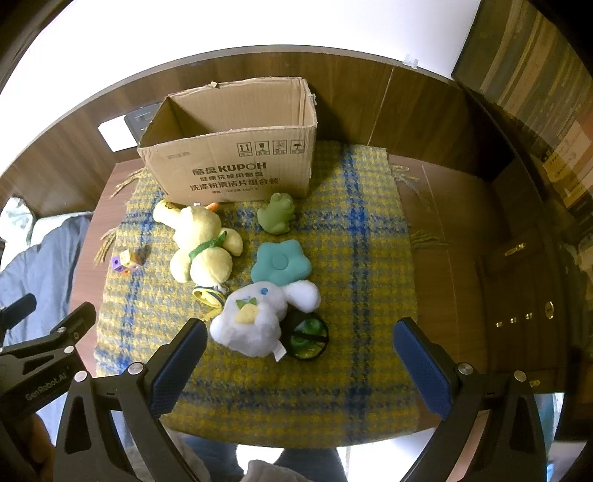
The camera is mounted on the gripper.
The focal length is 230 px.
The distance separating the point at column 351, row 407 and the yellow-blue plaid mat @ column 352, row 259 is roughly 16.6 cm.
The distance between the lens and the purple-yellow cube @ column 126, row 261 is 22.2 cm.
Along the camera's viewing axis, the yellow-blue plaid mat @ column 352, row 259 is 25.9 cm out.
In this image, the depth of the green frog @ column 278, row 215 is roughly 25.1 cm.
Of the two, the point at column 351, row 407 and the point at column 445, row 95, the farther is the point at column 445, row 95.
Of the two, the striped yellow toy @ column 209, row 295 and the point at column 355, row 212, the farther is the point at column 355, row 212.
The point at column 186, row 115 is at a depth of 26.2 cm.
